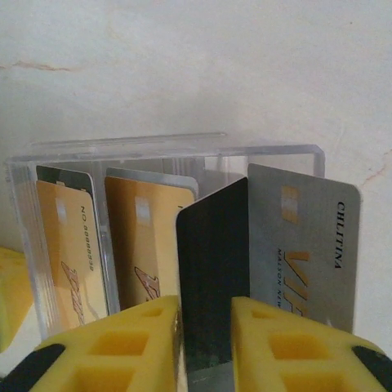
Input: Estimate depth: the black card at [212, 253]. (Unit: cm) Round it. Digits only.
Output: 9
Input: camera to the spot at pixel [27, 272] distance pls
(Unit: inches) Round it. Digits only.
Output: 6
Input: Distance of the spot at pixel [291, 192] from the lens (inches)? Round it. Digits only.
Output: 3
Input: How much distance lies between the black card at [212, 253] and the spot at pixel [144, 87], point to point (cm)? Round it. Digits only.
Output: 9
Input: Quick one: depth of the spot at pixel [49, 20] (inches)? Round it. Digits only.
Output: 5
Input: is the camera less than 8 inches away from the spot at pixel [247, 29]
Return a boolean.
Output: True
